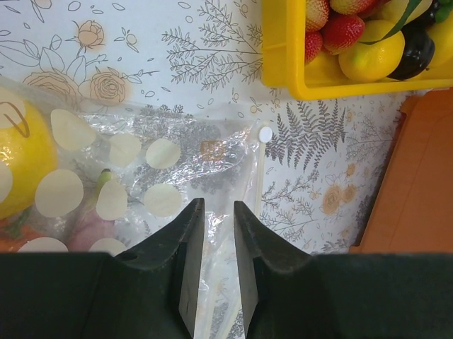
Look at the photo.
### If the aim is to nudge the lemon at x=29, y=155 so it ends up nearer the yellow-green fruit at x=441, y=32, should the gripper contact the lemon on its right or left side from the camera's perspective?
left

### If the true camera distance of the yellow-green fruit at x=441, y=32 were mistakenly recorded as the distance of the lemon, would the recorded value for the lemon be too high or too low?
too high

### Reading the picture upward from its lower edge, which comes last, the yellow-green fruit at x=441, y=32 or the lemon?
the yellow-green fruit

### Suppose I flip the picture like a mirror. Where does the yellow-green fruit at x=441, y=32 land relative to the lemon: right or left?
left

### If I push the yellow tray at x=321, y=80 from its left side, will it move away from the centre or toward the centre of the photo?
away from the centre

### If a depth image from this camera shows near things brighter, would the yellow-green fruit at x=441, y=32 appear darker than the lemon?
yes

